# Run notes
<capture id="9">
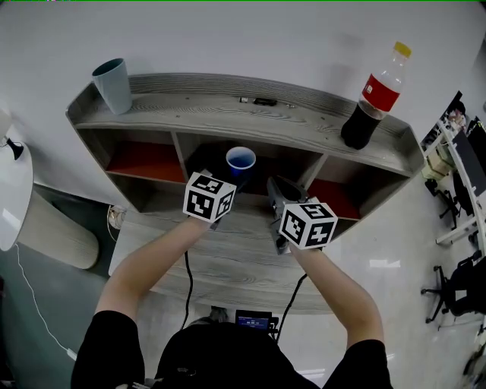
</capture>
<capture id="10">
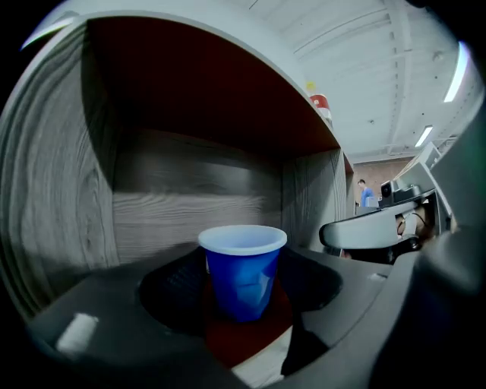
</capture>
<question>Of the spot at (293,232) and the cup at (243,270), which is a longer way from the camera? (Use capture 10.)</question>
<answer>the spot at (293,232)</answer>
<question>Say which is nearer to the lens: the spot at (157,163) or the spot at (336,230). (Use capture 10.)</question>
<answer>the spot at (336,230)</answer>
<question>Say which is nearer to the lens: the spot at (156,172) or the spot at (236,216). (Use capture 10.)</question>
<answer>the spot at (156,172)</answer>
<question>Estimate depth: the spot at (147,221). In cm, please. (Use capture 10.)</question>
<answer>11.7 cm</answer>
